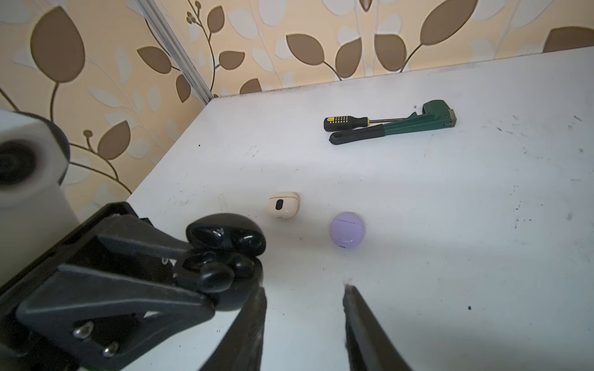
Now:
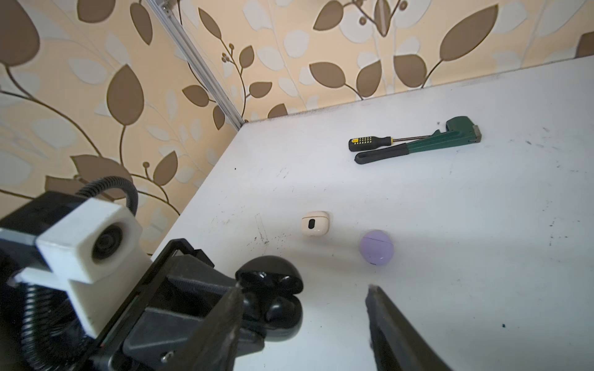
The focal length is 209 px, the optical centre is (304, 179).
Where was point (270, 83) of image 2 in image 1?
[243, 54]
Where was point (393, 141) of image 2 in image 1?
[369, 122]
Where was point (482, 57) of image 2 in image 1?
[460, 44]
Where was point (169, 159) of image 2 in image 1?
[119, 130]
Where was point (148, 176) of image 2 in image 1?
[91, 147]
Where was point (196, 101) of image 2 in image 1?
[155, 66]
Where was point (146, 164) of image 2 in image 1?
[88, 133]
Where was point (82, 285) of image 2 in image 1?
out of view
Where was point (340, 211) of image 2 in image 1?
[311, 192]
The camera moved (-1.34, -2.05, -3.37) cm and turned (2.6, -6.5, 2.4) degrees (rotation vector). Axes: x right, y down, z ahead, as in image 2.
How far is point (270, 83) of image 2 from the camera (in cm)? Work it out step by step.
Same point in image 1: (243, 54)
Lens distortion: small, but non-square pixels can throw off triangulation
Depth ≈ 71.1 cm
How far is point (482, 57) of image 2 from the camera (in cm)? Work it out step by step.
Same point in image 1: (460, 44)
Lens distortion: small, but non-square pixels can throw off triangulation
Depth ≈ 48.0 cm
